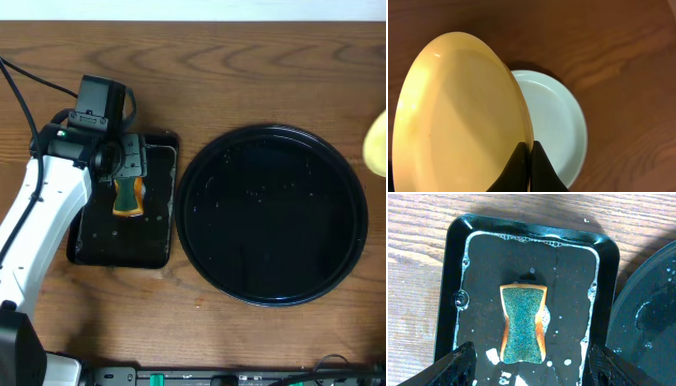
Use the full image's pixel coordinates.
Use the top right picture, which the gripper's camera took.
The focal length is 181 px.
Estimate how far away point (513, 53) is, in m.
0.280
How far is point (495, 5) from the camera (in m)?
0.283
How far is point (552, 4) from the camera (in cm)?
30.8
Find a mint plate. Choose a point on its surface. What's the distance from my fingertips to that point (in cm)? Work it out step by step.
Where the fingertips would meet: pixel (526, 157), depth: about 9.5 cm
Mint plate: pixel (559, 120), depth: about 28.0 cm
Forward = object depth - fingertip depth = 28.0 - 9.5 = 18.5 cm
Right of the fingertips: about 5.0 cm
Down from the fingertips: about 1.0 cm
Total distance = sqrt(forward^2 + right^2 + down^2) = sqrt(18.5^2 + 5.0^2 + 1.0^2) = 19.2 cm
